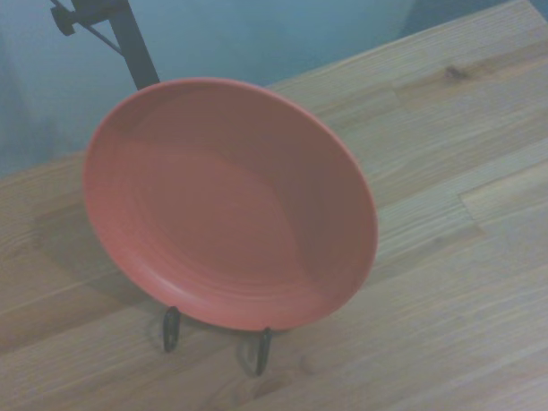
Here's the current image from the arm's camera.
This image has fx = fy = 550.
Operator: Which is the more distant of the spot at (60,124) and the spot at (489,375)?
Robot: That would be the spot at (60,124).
Operator: How far are the spot at (64,84) and the spot at (489,375) from each other?
Robot: Around 0.706 m.
Operator: Between the spot at (98,342) and the spot at (60,124), how far is it?
Robot: Around 0.576 m.
Operator: How far does the spot at (363,399) sit from the spot at (240,363)?
Robot: My estimate is 0.092 m.
Operator: Camera distance of the spot at (64,84)?
Robot: Close to 0.831 m.
Operator: distance camera the spot at (363,399)
Robot: Approximately 0.393 m.
Operator: Depth ordering question: the spot at (98,342) in front of the spot at (44,165) relative to the camera?
Robot: Yep
